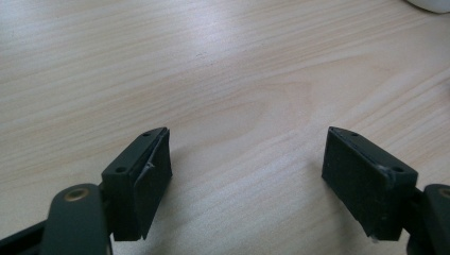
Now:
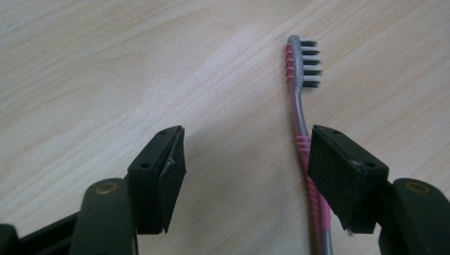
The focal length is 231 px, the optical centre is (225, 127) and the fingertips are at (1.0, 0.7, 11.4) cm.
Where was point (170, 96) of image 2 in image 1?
[339, 120]
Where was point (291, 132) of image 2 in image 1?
out of view
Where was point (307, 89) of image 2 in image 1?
out of view
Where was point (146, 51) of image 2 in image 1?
[312, 81]
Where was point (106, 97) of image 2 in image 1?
[275, 113]
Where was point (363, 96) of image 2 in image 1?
out of view
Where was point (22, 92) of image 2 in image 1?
[199, 101]
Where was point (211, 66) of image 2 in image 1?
[378, 99]
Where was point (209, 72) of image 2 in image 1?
[377, 104]
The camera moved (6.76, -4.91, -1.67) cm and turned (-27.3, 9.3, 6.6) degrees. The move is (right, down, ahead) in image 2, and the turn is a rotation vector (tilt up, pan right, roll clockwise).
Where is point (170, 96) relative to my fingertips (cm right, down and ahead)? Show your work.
Match in image 1: (339, 120)
Lens distortion: small
Without the rotation = (339, 120) rotated by (27.3, -9.3, -6.6) degrees = (300, -9)
Shift in x = 300 − 170 = 130 px
Pixels from centre = 300 − 225 = 75 px
Depth = (focal length × move right − pixels from centre × move ahead) / shift = (231 × 6.76 − 75 × (-1.67)) / 130 = (1561.56 − (-125.25)) / 130 = 1686.81 / 130 = 13.0 cm
Right of the camera = (x − centre x) × depth / focal length = (170 − 225) × 13.0 / 231 = -3.1 cm
Down from the camera = (y − centre y) × depth / focal length = (96 − 127) × 13.0 / 231 = -1.7 cm
Offset = (right, down, depth) − fingertips = (-3.1, -1.7, 13.0) − (1.0, 0.7, 11.4) = (-4.1, -2.4, 1.6) cm
Between the fingers? no
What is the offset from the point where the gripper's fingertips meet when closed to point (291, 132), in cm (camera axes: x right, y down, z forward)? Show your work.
Match in image 1: out of view, so can't triangulate
Depth ≈ 13.7 cm
Right of the camera = (x − centre x) × depth / focal length = (291 − 225) × 13.7 / 231 = 3.9 cm
Down from the camera = (y − centre y) × depth / focal length = (132 − 127) × 13.7 / 231 = 0.3 cm
Offset = (right, down, depth) − fingertips = (3.9, 0.3, 13.7) − (1.0, 0.7, 11.4) = (2.9, -0.4, 2.3) cm
Between the fingers? no
